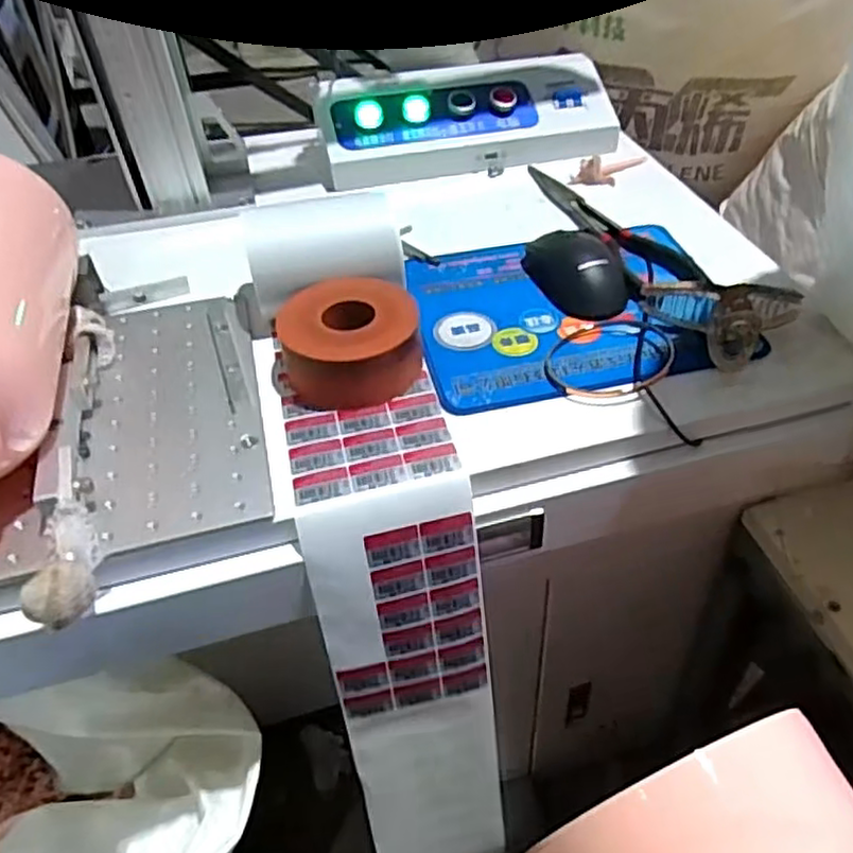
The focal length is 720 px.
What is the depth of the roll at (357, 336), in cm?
51.6
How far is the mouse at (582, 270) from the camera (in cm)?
59.8
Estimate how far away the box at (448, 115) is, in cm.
80.3
